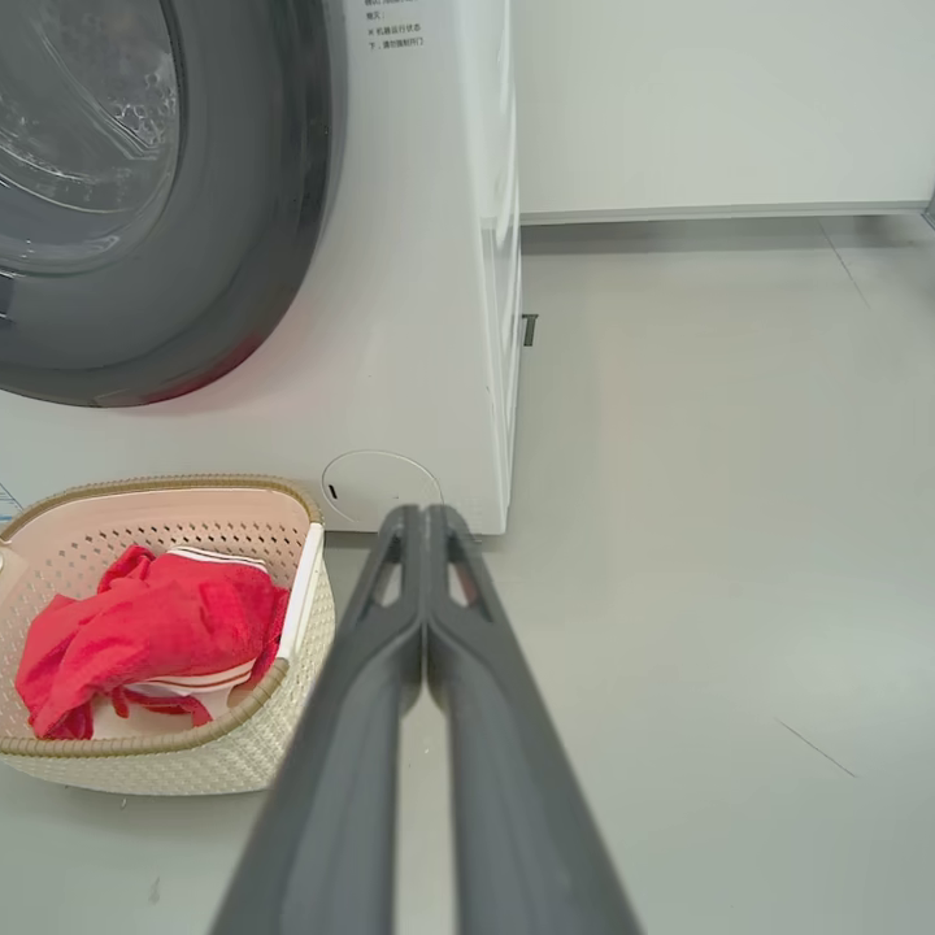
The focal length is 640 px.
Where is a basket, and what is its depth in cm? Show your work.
Location: (246, 517)
Edge pixels: (118, 483), (118, 791)
Span in pixels = 791 - 483 = 308 px
True span ≈ 23.4 cm
Distance = focal length × true span / span in pixels = 640 × 23.4 / 308 = 48.6 cm
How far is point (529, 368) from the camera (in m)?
0.803
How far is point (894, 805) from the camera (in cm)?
40.1
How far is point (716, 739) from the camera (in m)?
0.449
